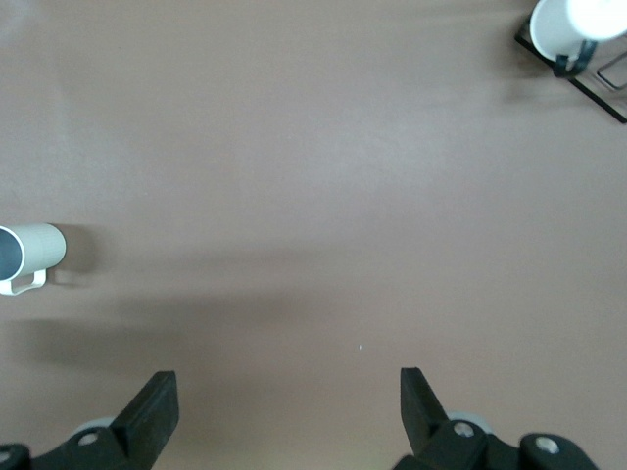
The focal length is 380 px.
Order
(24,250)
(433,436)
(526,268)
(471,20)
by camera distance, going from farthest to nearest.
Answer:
(526,268)
(471,20)
(24,250)
(433,436)

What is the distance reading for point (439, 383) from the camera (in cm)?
64.7

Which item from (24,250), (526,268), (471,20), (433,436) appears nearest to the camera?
(433,436)

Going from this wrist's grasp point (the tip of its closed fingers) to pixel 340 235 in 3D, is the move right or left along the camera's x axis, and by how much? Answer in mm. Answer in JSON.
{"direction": "right", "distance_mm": 51}

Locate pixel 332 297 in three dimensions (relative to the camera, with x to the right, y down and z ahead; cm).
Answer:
(2.8, 10.1, 63.4)

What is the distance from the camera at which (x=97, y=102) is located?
60.7cm

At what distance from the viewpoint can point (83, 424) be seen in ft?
2.214

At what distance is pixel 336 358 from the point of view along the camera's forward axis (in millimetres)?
647

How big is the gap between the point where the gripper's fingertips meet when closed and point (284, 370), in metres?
0.520

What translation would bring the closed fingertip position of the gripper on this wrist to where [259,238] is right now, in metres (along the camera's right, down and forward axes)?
(-0.083, -0.057, 0.462)

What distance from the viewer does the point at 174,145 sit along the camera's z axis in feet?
2.008

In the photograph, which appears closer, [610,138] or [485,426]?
[610,138]

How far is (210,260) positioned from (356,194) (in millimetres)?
266

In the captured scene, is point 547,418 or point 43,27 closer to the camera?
point 43,27

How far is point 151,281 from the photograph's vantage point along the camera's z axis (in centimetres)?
64.1

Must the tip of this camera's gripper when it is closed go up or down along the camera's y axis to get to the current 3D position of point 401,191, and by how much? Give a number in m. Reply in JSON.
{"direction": "up", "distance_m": 0.132}

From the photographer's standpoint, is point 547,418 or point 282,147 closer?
point 282,147

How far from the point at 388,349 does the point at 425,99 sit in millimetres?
412

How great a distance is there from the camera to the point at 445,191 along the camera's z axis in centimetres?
60.8

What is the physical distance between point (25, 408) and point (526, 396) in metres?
0.882

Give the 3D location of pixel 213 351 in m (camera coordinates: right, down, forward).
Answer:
(-0.177, 0.198, 0.652)

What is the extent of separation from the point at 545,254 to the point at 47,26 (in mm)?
877

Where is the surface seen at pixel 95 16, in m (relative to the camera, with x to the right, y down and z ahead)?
(-0.347, -0.347, 0.591)

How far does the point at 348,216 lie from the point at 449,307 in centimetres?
22.8

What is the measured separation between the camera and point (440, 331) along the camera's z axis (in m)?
0.636

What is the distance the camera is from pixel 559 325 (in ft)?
2.062

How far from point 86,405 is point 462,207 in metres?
0.738
